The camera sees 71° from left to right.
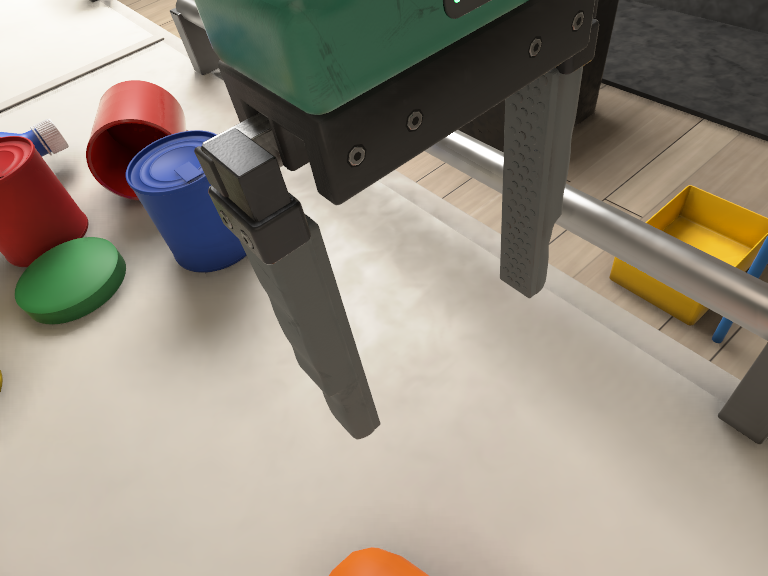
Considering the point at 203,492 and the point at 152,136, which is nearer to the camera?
the point at 203,492

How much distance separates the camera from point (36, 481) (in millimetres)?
363

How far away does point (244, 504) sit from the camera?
33.3 centimetres

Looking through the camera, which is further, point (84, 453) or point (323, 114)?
point (84, 453)

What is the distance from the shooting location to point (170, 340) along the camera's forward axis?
0.427 metres

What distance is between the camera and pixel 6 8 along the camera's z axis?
1016 mm

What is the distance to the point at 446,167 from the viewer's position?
6.259 ft

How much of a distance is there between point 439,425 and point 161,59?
0.691 meters

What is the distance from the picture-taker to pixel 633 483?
0.309 m

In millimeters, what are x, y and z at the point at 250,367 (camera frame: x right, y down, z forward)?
(-99, 59, 399)

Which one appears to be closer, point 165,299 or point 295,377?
point 295,377

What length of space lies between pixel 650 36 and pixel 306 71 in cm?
263.4

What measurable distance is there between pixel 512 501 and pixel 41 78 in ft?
2.818

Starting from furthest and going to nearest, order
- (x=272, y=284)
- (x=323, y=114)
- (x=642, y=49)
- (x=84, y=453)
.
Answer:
(x=642, y=49) → (x=84, y=453) → (x=272, y=284) → (x=323, y=114)

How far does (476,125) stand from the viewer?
1.920 m

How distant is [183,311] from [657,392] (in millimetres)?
357

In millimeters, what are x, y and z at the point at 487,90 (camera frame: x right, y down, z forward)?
(23, -44, 120)

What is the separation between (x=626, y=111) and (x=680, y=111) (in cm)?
17.9

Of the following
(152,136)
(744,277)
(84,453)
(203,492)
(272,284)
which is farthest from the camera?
(152,136)

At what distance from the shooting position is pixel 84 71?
0.775 m

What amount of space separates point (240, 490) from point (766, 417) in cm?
30.8

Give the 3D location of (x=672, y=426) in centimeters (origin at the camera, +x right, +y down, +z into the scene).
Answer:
(17.5, 8.4, 32.8)

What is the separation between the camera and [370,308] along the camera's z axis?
0.420 meters
